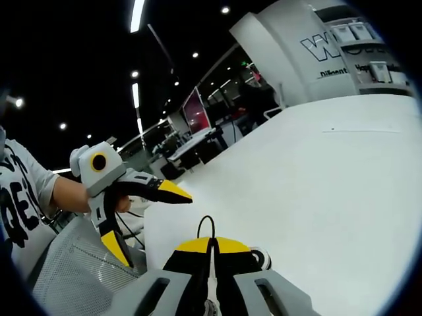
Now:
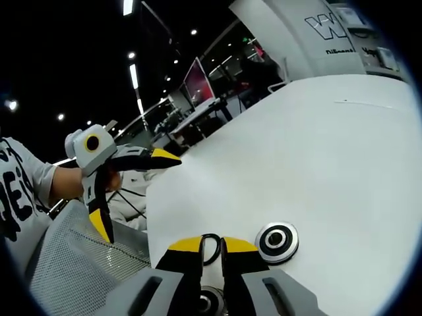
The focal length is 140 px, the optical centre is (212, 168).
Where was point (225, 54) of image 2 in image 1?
[224, 77]
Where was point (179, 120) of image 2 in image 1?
[177, 142]
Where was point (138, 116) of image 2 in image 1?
[137, 135]
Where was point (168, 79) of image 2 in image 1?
[168, 100]
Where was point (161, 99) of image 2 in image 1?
[161, 120]
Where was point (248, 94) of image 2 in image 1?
[244, 120]
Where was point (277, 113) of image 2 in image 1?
[268, 144]
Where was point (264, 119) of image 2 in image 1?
[256, 150]
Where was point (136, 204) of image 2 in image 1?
[132, 224]
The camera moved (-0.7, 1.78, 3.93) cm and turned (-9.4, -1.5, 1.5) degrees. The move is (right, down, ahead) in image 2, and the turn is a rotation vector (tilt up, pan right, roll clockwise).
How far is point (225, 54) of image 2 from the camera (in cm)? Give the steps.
Match in image 1: (224, 77)
Lens distortion: too large to triangulate
Estimated depth ≈ 300.3 cm
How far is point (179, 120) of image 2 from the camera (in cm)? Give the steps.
Match in image 1: (177, 142)
Lens distortion: small
With the camera's turn undone = (177, 142) rotated by (9.4, 1.5, -1.5) degrees = (178, 118)
Shift in y = 118 − 120 = -2 px, too small to triangulate
Estimated depth ≈ 364.4 cm
